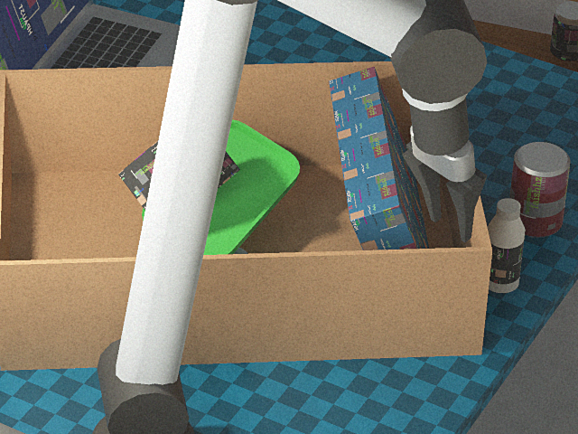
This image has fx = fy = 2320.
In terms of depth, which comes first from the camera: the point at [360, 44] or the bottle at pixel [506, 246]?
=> The bottle at pixel [506, 246]
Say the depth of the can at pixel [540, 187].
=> 3.04 m
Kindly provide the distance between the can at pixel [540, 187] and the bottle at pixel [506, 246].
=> 0.12 m
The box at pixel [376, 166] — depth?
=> 2.91 m
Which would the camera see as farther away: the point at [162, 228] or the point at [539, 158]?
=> The point at [539, 158]
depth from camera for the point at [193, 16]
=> 2.35 m
